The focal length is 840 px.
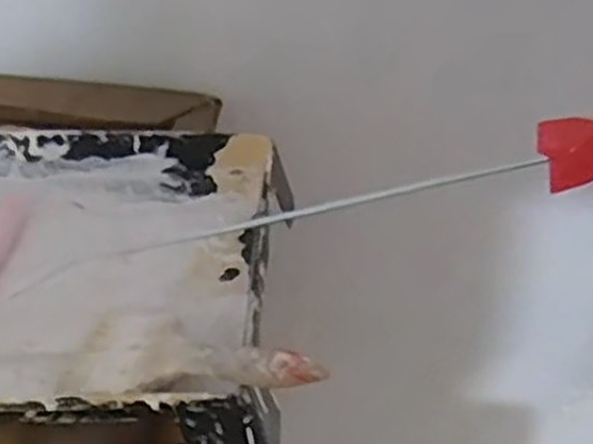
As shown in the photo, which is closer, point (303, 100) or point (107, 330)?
point (107, 330)

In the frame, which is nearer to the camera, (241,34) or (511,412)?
(241,34)

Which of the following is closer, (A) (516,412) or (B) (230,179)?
(B) (230,179)

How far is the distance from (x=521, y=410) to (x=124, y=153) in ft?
2.70

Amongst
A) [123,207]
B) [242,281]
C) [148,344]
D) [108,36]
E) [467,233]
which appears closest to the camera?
[148,344]

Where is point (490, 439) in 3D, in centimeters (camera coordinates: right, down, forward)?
(31.6, 35.5, 136.3)

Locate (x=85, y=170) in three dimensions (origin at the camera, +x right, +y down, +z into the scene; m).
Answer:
(-0.189, -0.046, 0.750)

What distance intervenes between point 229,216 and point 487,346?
638 millimetres

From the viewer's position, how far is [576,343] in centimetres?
113.5

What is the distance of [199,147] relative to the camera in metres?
0.74

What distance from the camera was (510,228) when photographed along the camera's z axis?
1.02 metres

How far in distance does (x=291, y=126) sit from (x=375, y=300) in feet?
1.48

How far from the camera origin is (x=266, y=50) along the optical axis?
2.650ft

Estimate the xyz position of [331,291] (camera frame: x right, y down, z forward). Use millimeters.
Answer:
(52, 104, 1252)

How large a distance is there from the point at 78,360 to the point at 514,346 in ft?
2.54

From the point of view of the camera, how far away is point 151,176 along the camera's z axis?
744 millimetres

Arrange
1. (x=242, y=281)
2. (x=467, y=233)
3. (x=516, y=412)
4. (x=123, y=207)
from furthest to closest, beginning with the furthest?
1. (x=516, y=412)
2. (x=467, y=233)
3. (x=123, y=207)
4. (x=242, y=281)

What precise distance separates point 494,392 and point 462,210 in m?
0.37

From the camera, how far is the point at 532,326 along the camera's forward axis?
1140 millimetres

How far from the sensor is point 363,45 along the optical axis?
81.3 cm

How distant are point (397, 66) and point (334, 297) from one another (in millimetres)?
521

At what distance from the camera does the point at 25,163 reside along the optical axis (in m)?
0.75

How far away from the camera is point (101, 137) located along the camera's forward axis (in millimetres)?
733
